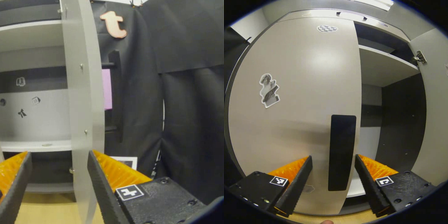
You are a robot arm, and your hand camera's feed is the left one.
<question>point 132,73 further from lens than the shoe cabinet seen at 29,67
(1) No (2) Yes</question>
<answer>(2) Yes</answer>
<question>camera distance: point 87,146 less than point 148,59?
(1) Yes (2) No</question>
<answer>(1) Yes</answer>
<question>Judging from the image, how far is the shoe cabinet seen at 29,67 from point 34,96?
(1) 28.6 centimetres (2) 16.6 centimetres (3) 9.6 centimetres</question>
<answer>(2) 16.6 centimetres</answer>
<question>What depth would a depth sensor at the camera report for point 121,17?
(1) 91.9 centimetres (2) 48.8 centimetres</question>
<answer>(1) 91.9 centimetres</answer>
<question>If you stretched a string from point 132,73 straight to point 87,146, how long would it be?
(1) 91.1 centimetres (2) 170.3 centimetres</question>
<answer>(1) 91.1 centimetres</answer>
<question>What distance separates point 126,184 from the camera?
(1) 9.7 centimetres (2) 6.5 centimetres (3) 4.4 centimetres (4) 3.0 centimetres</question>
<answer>(1) 9.7 centimetres</answer>
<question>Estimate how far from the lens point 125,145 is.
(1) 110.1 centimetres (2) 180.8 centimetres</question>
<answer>(1) 110.1 centimetres</answer>
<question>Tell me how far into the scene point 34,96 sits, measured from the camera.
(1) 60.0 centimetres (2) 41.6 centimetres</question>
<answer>(1) 60.0 centimetres</answer>
